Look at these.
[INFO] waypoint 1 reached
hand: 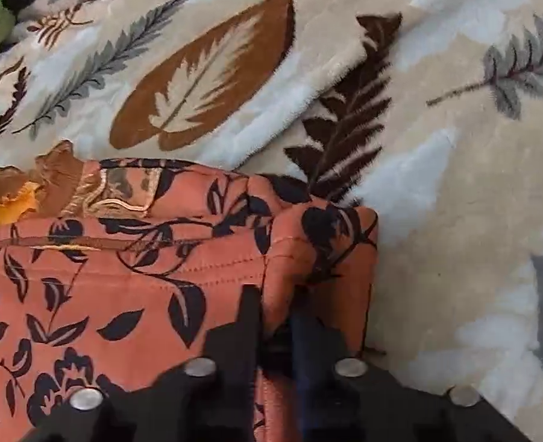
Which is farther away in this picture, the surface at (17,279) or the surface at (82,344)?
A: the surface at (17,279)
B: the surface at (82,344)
A

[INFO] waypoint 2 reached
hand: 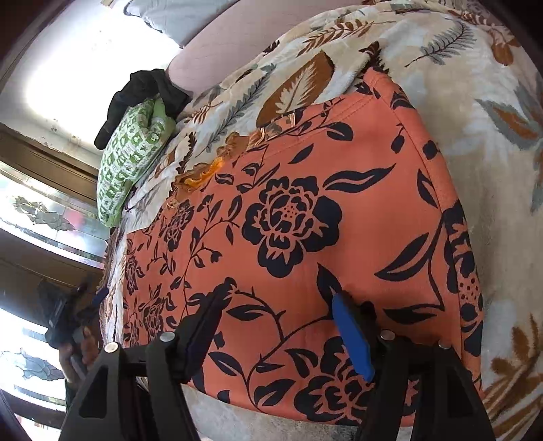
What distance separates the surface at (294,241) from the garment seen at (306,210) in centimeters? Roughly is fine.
2 centimeters.

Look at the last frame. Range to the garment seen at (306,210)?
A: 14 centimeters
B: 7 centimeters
A

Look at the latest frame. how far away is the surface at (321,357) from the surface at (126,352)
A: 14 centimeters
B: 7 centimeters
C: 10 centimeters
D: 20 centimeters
C

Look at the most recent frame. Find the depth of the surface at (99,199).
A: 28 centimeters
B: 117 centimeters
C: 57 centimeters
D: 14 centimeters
C

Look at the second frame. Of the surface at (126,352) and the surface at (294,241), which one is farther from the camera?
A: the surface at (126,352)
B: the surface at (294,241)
B

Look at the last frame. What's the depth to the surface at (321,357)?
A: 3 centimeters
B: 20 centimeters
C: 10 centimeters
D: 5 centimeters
C

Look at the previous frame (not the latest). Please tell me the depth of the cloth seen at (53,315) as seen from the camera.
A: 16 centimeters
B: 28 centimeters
A

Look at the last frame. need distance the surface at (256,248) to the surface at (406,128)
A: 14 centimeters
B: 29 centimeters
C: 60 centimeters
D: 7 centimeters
A

